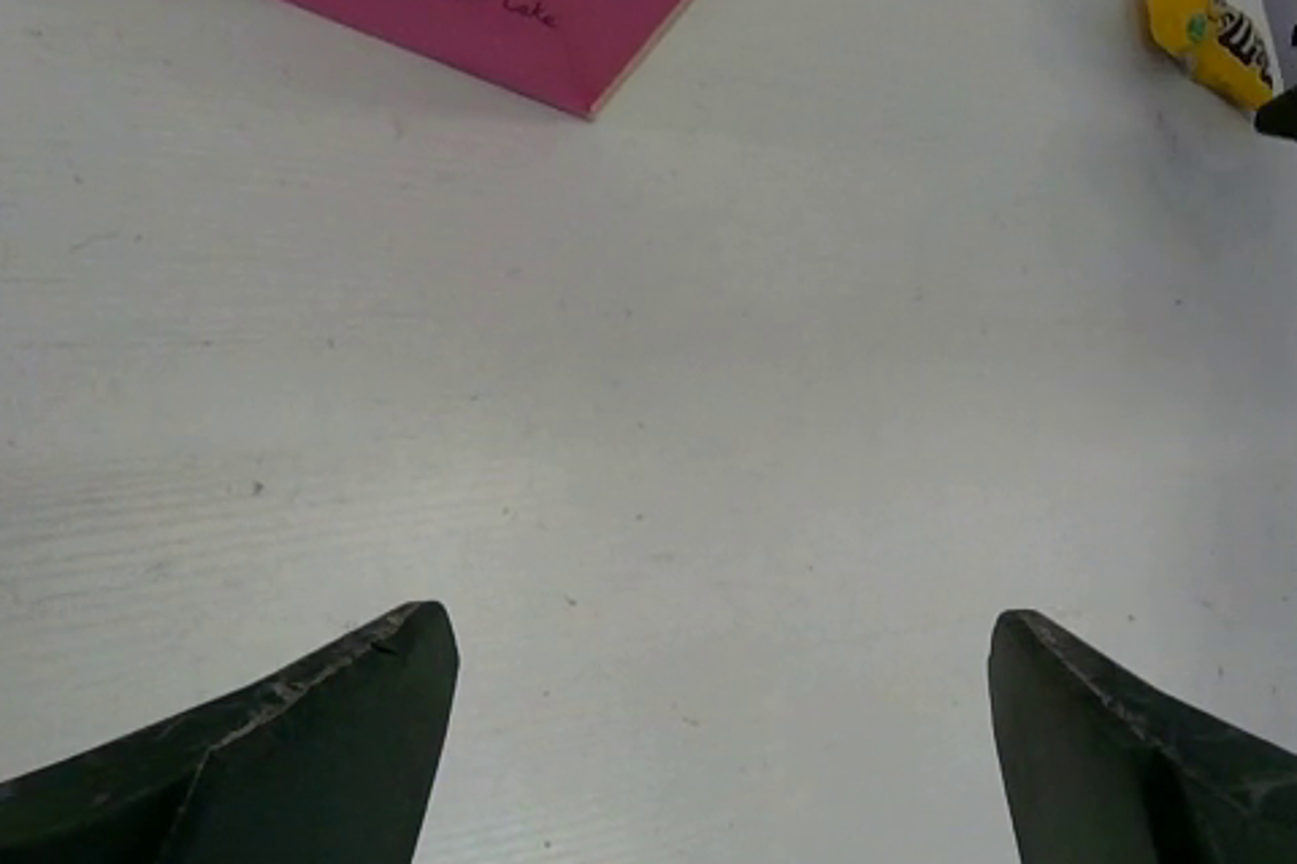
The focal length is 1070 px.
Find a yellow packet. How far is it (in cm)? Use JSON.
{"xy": [1198, 28], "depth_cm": 57.8}
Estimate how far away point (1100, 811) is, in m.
0.101
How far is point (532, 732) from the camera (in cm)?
31.0
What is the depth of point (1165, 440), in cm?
53.9
